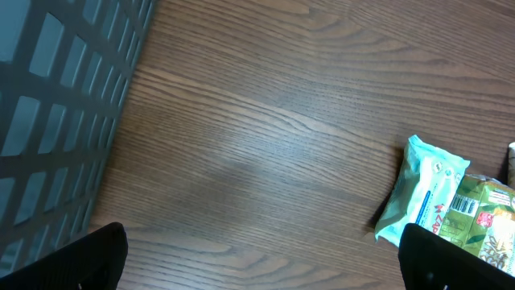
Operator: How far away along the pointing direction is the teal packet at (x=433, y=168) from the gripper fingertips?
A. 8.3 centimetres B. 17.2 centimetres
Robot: B.
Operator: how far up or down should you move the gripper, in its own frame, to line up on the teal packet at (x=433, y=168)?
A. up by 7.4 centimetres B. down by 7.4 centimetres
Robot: B.
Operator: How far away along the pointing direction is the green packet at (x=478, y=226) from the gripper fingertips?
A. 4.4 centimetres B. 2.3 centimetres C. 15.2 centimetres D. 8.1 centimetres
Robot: C.
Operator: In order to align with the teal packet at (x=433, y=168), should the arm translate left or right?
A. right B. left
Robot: A.
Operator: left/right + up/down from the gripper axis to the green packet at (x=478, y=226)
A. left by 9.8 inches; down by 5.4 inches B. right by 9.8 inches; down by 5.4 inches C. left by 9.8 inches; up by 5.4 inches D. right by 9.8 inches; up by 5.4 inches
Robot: B.
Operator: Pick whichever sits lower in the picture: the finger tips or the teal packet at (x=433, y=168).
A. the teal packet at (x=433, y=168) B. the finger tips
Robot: B.
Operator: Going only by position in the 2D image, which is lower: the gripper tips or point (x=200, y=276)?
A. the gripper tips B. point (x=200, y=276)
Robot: B.
